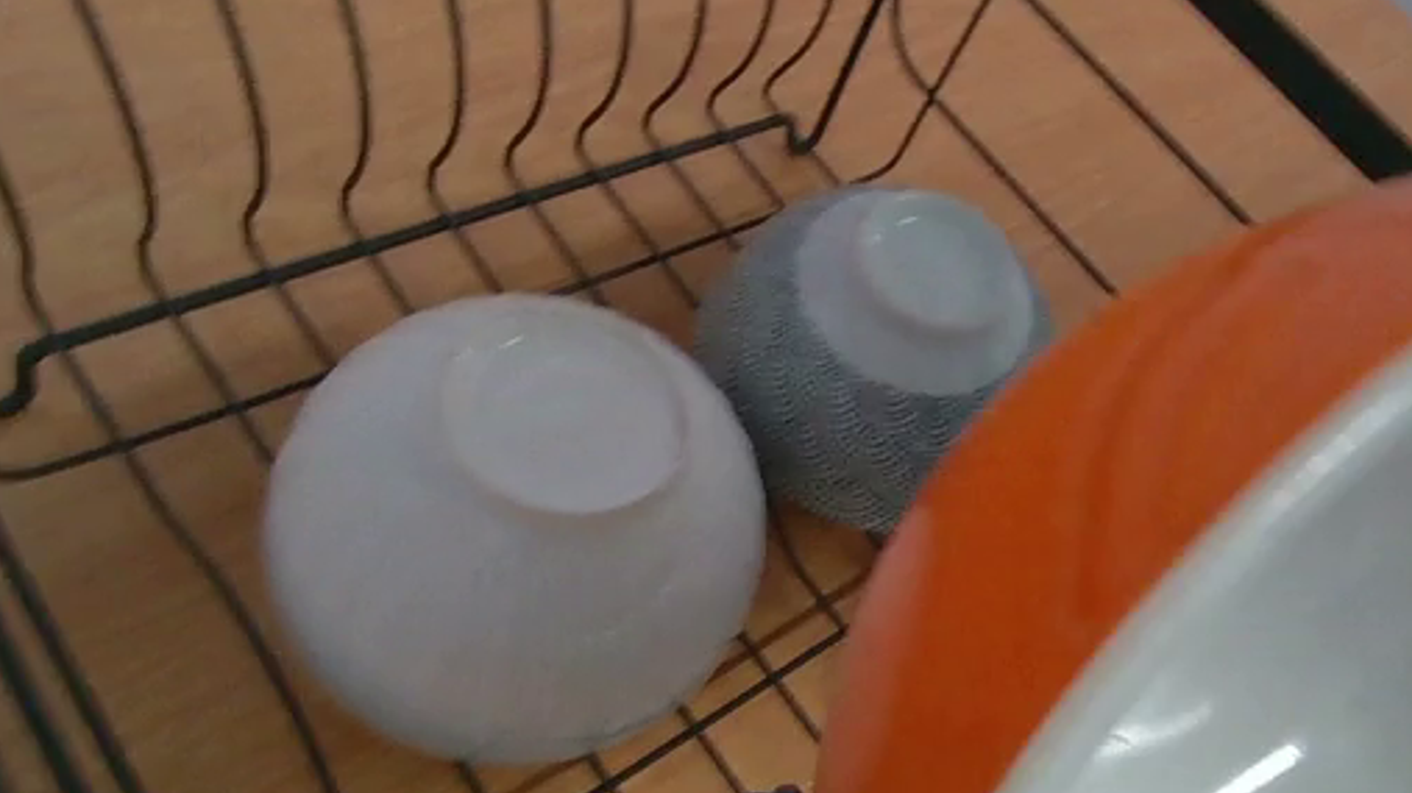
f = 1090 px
estimated width of the white bowl near [516, 507]: 11 cm.
Euclidean the dish rack near [330, 73]–the white bowl near [516, 507]: 23 cm.
